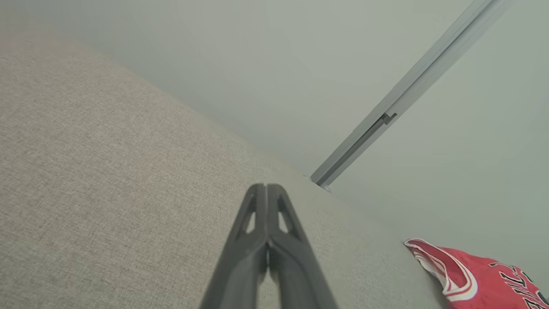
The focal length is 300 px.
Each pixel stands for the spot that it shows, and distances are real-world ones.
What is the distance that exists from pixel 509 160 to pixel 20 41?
1.043 m

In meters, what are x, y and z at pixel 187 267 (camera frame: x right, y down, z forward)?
(-0.065, 0.084, 0.220)

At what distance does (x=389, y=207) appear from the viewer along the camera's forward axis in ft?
2.926

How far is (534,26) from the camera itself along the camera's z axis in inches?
25.81

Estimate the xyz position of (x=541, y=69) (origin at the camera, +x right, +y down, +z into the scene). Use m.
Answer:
(0.624, -0.199, 0.696)

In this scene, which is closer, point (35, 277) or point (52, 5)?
point (35, 277)

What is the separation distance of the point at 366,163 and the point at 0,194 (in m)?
0.771

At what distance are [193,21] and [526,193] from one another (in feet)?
3.299

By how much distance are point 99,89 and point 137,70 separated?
0.410 m

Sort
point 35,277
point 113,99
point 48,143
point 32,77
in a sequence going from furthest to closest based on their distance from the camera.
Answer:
point 113,99 → point 32,77 → point 48,143 → point 35,277

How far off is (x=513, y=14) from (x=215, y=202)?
2.484 feet

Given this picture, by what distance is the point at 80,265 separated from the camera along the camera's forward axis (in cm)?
17.8

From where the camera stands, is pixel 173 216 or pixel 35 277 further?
pixel 173 216

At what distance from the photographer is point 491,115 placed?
2.469ft

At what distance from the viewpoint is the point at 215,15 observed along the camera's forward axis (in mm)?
655

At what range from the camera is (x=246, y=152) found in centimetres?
43.6

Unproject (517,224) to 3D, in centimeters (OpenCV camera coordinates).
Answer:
(75.1, 21.7, 90.7)

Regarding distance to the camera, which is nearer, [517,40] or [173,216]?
[173,216]

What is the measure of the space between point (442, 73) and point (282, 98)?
37.8 centimetres

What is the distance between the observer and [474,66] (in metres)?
0.700

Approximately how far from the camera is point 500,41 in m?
0.673

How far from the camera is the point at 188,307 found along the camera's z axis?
198 millimetres

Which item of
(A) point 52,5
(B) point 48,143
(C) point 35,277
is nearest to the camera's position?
(C) point 35,277
